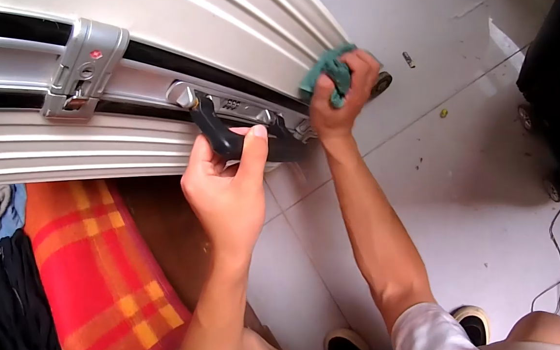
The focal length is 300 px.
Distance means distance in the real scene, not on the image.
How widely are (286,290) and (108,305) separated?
42.3 cm

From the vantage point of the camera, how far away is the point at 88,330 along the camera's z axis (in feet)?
1.175

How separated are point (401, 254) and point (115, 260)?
49.3 cm

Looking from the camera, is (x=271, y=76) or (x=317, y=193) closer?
(x=271, y=76)

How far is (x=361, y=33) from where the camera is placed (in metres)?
0.610

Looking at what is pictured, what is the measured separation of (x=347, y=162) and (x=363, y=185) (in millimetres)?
37

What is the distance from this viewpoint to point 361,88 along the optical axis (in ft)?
1.132

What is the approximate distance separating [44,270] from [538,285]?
965mm

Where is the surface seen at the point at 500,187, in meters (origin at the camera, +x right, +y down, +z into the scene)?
(0.436, 0.015, 0.476)

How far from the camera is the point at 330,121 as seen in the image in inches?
14.76

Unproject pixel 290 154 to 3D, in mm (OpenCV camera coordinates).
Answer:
(24, -49, 703)

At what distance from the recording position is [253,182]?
9.78 inches

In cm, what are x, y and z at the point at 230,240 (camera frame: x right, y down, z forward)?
(-4.3, 5.7, 25.3)

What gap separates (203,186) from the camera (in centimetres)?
24.7

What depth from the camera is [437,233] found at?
534 millimetres

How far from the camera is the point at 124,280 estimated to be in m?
0.477

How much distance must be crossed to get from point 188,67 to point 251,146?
0.089m

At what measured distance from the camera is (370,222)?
1.187ft

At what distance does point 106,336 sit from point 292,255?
0.453m
